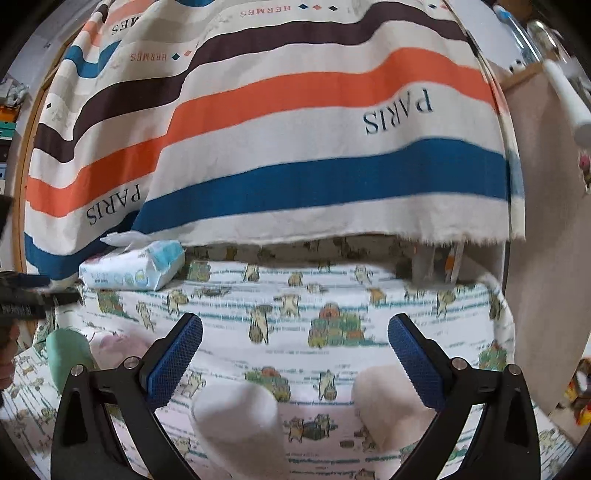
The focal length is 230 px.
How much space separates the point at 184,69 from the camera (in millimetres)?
295

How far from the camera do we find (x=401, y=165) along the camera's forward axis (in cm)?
25.7

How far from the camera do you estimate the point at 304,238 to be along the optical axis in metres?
0.321

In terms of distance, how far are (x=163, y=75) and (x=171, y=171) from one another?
217mm

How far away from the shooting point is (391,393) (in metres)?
0.202

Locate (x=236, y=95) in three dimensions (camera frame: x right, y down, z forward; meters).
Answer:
(-0.090, -0.235, 0.281)

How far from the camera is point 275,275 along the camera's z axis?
1.223 ft

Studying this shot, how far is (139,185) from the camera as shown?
1.114ft

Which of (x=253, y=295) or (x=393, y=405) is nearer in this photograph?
(x=393, y=405)

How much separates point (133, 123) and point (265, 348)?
44.2 cm

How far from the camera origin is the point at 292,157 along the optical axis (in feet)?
0.961

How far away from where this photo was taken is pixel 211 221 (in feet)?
1.178

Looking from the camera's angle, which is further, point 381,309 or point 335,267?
point 335,267

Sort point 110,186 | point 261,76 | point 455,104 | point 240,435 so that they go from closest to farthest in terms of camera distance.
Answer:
point 240,435
point 455,104
point 261,76
point 110,186

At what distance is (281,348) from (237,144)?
0.298 m

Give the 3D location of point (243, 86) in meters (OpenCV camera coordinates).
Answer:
(-0.081, -0.251, 0.277)

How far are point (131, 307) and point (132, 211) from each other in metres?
0.189
